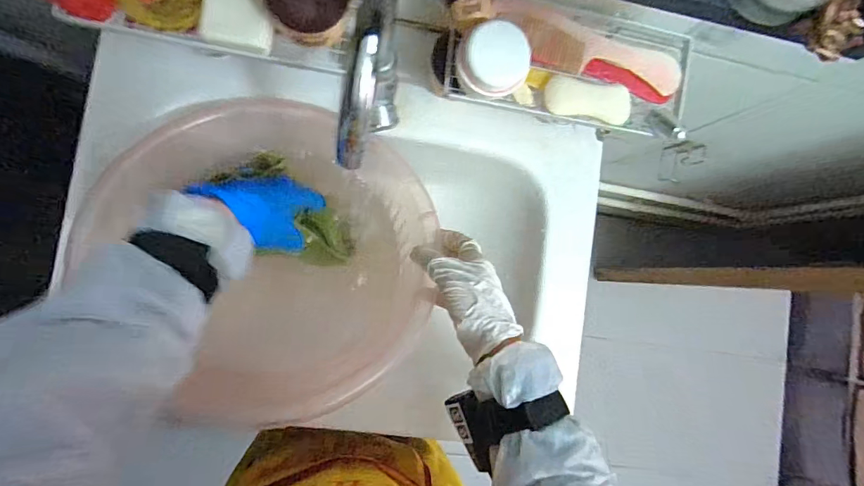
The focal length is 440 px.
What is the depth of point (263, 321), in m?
0.436
